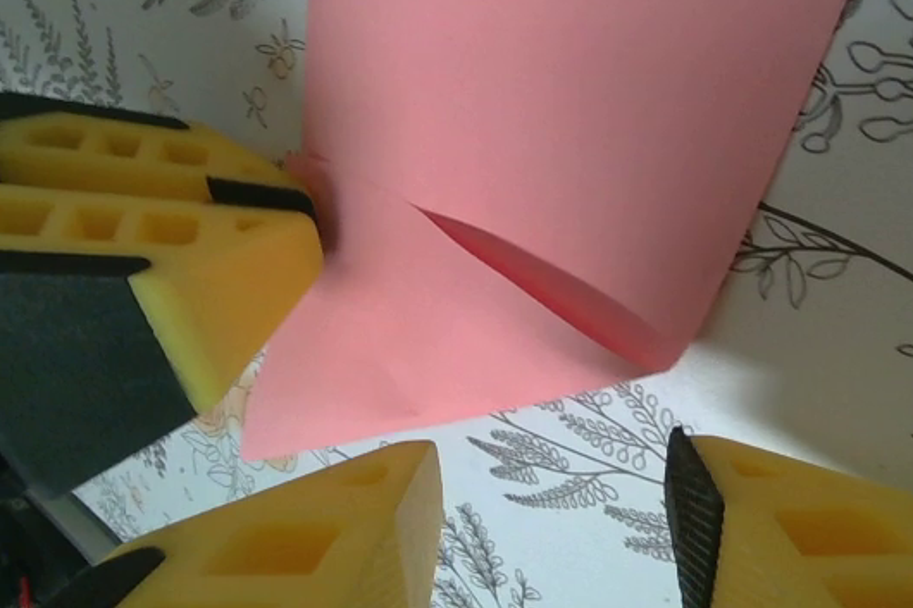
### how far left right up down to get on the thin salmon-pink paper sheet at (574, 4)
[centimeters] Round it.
0 centimeters right, 6 centimeters up

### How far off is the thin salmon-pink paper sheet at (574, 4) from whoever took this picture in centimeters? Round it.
10 centimeters

